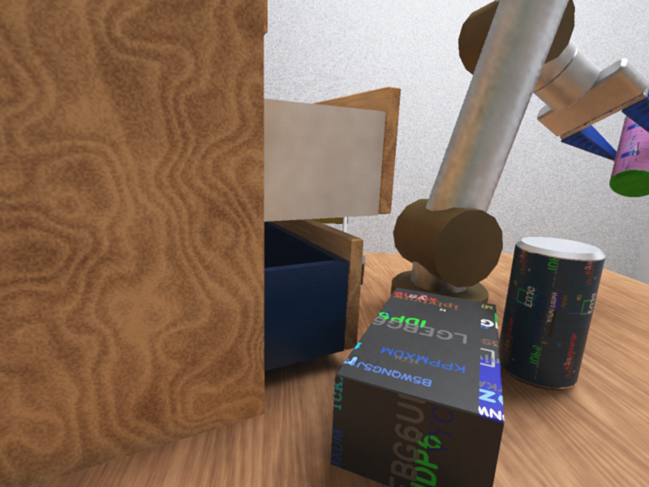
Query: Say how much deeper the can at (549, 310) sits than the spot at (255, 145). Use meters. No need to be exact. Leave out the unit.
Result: 0.07
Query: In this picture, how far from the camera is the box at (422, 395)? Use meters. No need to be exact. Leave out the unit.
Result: 0.20
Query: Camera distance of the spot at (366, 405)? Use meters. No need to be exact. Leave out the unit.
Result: 0.21
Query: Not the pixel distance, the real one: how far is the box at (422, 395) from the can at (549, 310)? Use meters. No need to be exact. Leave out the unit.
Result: 0.17
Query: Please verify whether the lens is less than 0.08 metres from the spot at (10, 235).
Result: no
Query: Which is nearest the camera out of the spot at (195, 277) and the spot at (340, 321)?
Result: spot at (195, 277)
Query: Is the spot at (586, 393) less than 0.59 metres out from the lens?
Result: yes
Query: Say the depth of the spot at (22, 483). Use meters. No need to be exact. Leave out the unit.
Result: 0.21
